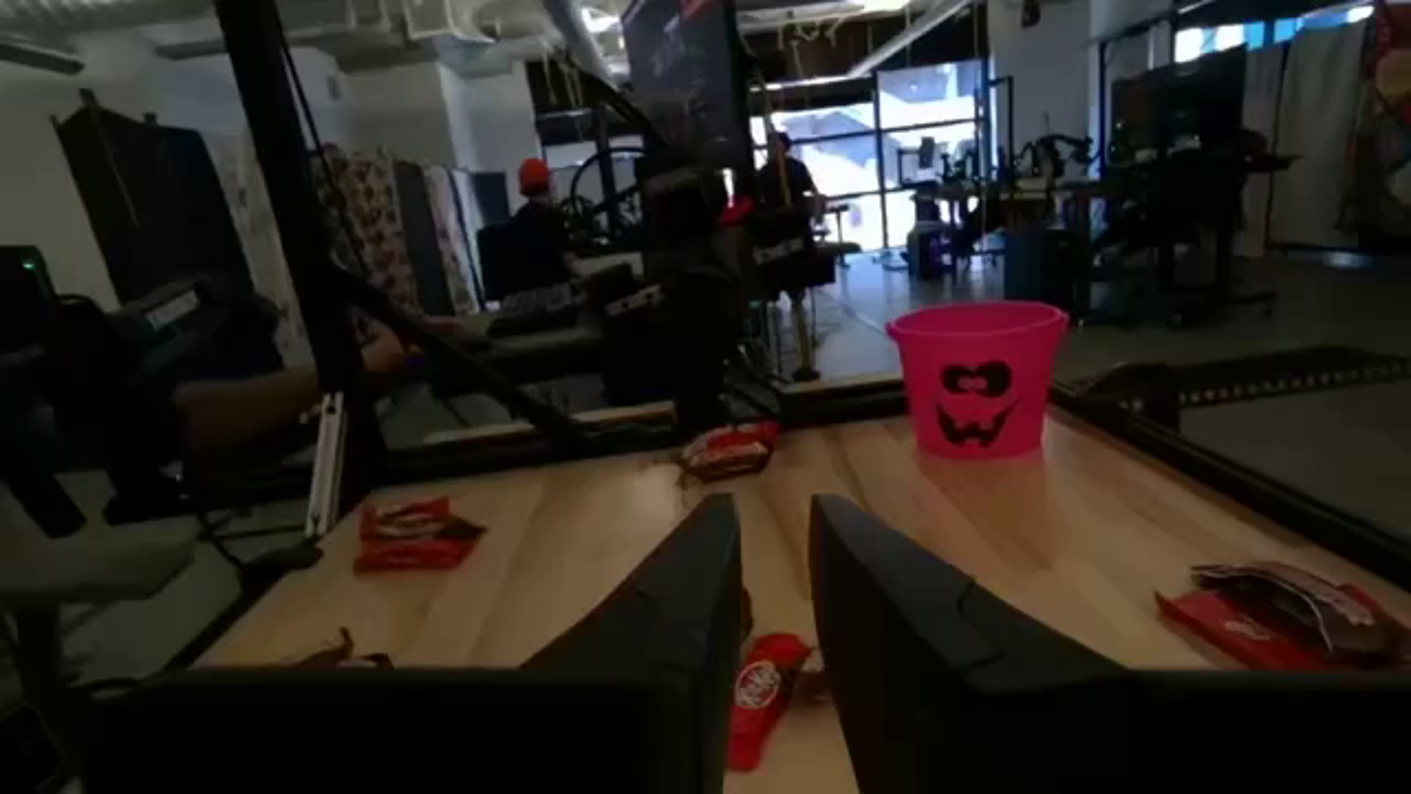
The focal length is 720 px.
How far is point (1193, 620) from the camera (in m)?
0.37
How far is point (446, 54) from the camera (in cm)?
458.1
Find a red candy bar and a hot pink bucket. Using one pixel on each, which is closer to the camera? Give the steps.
Red candy bar: pixel (781, 651), depth: about 39.0 cm
Hot pink bucket: pixel (977, 345), depth: about 59.6 cm
Comparison: 39.0 < 59.6
Closer to the camera: red candy bar
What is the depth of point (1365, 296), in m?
3.91
